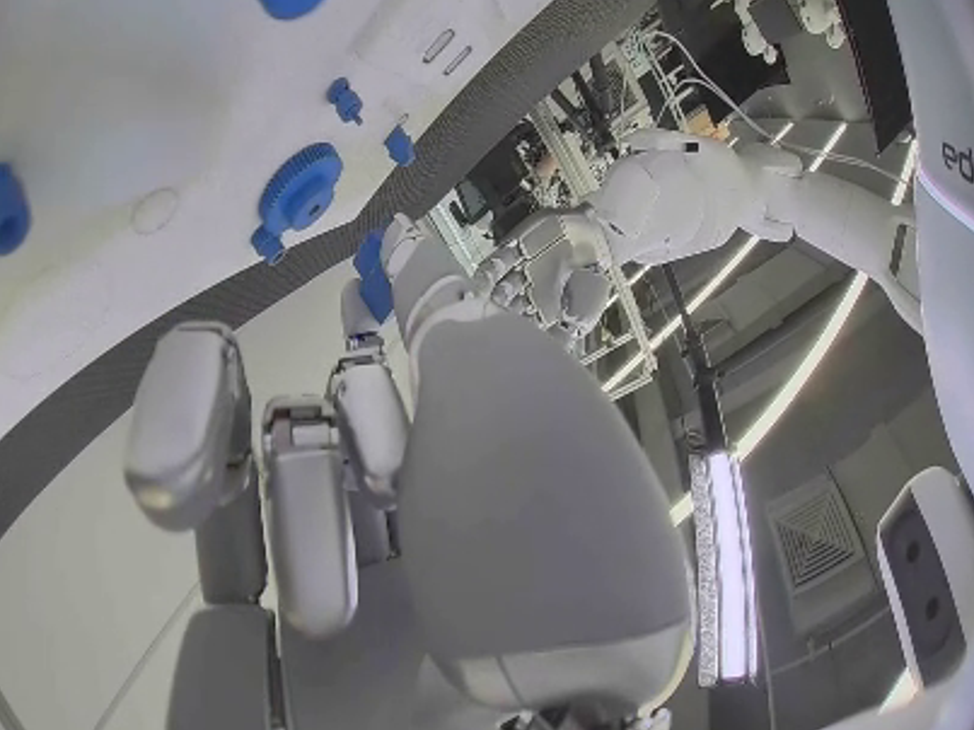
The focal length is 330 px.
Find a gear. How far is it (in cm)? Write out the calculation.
Location: (300, 184)
Endpoints: (270, 234), (332, 147)
Size in the image = √((332 − 270)² + (234 − 147)²) = 107 px
Actual size ≈ 6.0 cm
Distance = focal length × actual size ÷ size in the image = 330 × 6.0 ÷ 107 = 18.5 cm
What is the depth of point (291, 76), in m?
0.11
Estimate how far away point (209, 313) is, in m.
0.24
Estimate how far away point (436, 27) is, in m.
0.15
